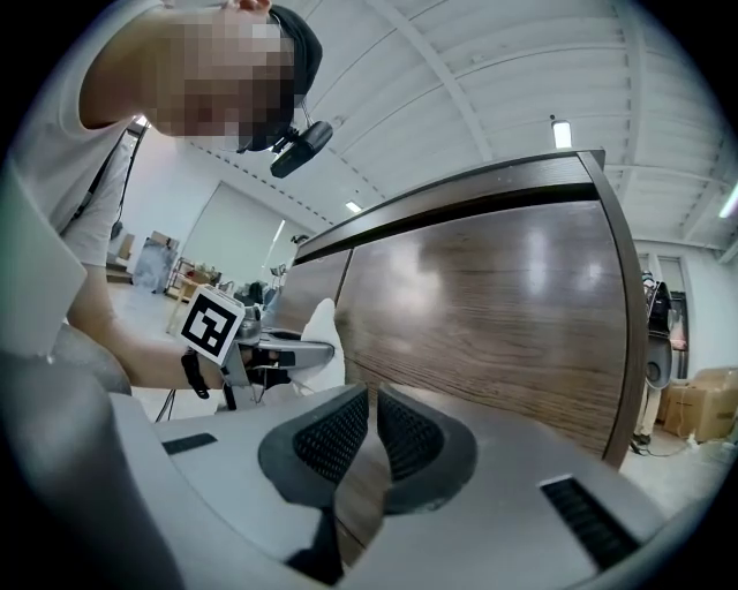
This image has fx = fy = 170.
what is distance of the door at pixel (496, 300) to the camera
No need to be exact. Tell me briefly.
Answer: The camera is separated from the door at pixel (496, 300) by 14 centimetres.
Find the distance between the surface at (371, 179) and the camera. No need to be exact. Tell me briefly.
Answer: The estimated depth of the surface at (371, 179) from the camera is 274 centimetres.
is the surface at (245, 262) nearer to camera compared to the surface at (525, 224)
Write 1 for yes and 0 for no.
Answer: 0
